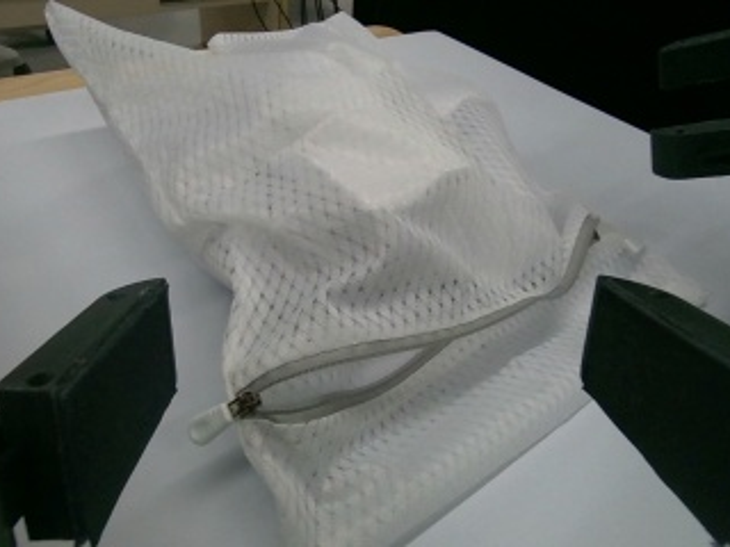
closest to lens, the spot at pixel (717,374) or the spot at pixel (375,108) ... spot at pixel (717,374)
closest to lens, the spot at pixel (318,172) or the spot at pixel (112,452) ... spot at pixel (112,452)
closest to lens, the spot at pixel (311,78) or the spot at pixel (274,206) ... spot at pixel (274,206)
